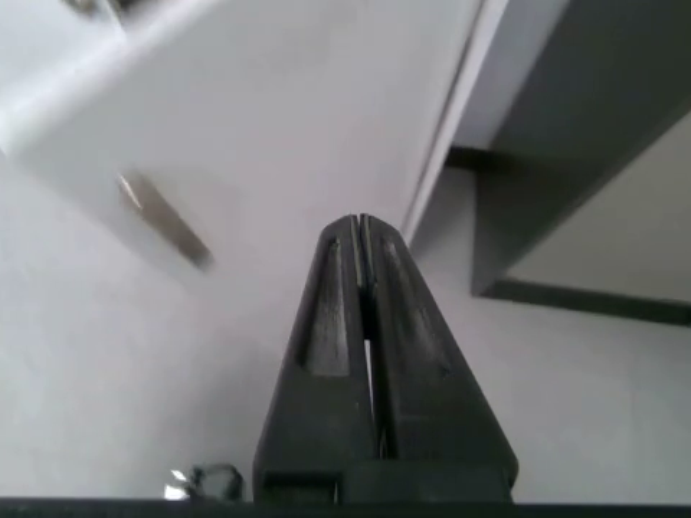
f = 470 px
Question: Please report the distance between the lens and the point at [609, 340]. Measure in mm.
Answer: About 979 millimeters.

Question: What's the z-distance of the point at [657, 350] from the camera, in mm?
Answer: About 979 millimeters.

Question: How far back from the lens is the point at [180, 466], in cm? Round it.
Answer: About 95 centimeters.

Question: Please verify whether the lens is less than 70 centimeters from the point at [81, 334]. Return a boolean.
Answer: False

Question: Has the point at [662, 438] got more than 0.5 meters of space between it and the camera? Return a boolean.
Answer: True

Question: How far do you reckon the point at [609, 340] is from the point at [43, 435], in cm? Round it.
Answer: About 120 centimeters.

